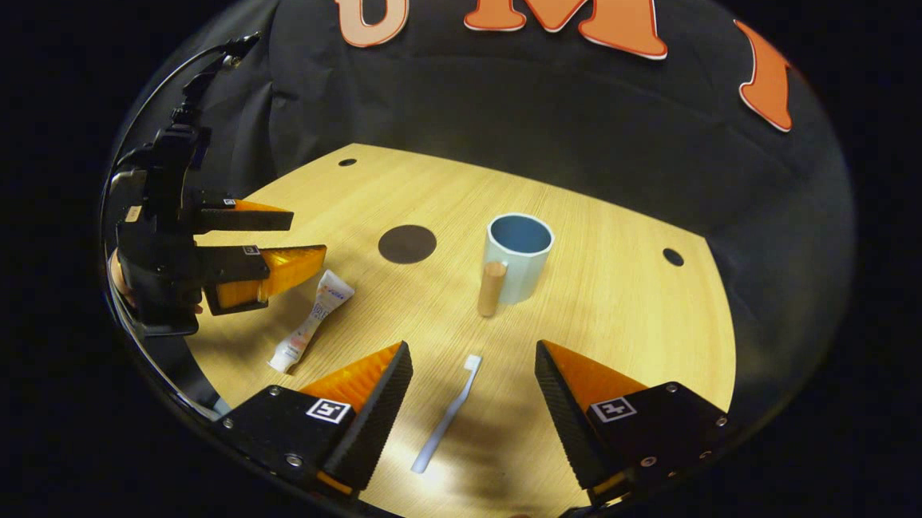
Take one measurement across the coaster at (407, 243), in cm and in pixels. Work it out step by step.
Real size ≈ 9.3 cm
Edges: (378, 244), (436, 244)
Size in the image = 436 - 378 = 58 px
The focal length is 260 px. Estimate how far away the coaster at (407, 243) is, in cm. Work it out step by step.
Distance from the camera = focal length · real size / size in the image = 260 · 9.3 / 58 = 41.7 cm
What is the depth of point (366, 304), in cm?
30.2
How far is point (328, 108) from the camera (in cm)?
59.3
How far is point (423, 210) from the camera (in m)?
0.465
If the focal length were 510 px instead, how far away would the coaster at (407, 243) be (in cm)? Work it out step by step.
Distance from the camera = focal length · real size / size in the image = 510 · 9.3 / 58 = 81.8 cm
